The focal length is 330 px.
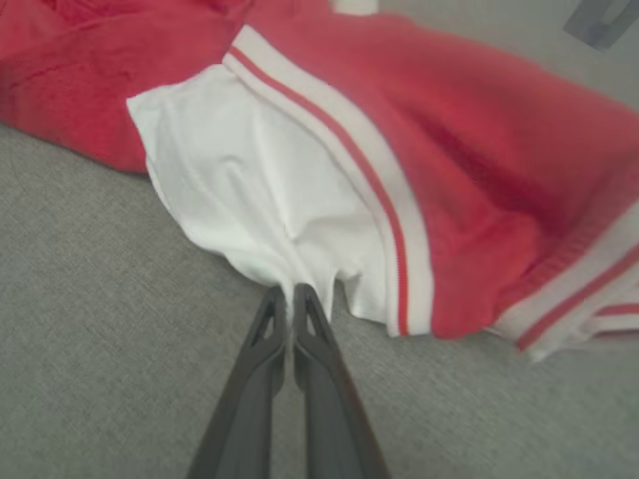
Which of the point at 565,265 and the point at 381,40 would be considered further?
the point at 381,40

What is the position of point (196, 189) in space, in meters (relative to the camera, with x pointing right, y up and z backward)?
(-0.045, 0.018, -0.119)

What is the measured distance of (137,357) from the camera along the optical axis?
0.409ft

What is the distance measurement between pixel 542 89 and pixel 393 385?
10.9 cm

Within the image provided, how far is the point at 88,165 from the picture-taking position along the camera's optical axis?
15.6 cm

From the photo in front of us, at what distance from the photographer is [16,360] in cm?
12.2

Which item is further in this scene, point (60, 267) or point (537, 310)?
point (60, 267)

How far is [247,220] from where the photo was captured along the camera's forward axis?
0.117 m

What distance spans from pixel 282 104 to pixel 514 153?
0.260 ft

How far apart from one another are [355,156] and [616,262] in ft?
0.262

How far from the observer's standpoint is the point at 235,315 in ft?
0.436

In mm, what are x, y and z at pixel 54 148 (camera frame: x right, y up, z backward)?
(-138, 48, -160)

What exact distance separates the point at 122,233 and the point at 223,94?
0.077 meters

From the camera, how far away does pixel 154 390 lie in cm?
12.1

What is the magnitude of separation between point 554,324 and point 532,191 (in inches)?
1.62

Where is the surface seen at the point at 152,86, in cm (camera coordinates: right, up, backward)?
(-7.0, 6.5, -13.6)

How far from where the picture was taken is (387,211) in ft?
0.388

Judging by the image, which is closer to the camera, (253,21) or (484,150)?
(484,150)

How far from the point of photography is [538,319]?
0.105m

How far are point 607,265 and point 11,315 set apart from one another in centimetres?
21.9

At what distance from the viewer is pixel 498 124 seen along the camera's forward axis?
109 mm
